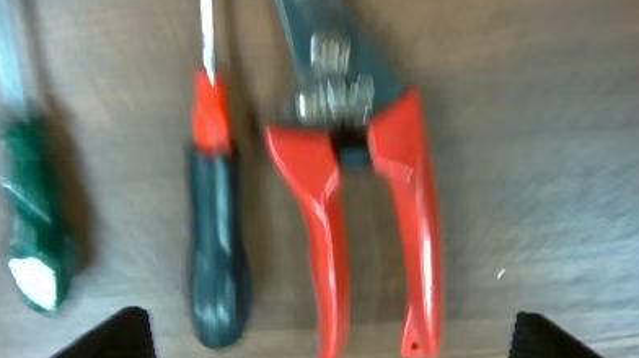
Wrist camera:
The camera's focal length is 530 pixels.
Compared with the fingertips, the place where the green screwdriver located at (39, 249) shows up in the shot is higher.
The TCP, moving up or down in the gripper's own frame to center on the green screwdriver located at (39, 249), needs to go 1.3 in down.
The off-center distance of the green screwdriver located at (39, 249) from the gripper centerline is 3.8 in left.
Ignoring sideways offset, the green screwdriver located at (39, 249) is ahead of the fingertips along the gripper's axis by 2.8 in.
